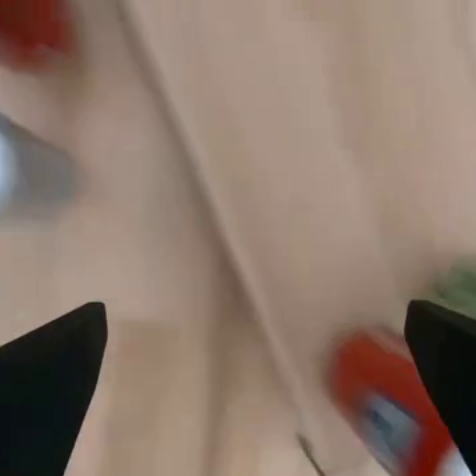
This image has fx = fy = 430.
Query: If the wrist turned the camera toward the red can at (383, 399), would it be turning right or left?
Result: Right.
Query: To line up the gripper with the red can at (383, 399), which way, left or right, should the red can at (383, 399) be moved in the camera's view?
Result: Left.
